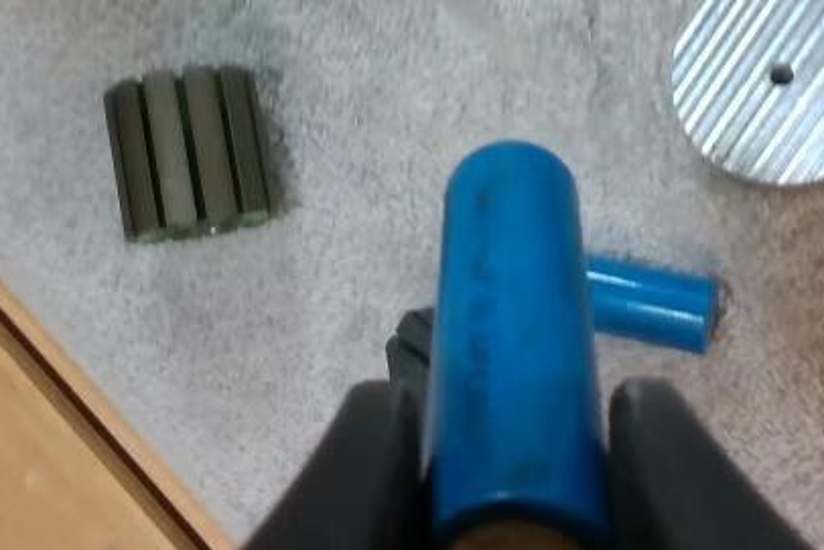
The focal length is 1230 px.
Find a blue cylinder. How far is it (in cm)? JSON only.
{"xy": [516, 441], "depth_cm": 10.2}
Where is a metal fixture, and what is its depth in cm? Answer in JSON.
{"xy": [786, 76], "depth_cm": 27.3}
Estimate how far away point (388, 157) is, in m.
0.331
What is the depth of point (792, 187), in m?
0.296
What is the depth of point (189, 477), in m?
0.341
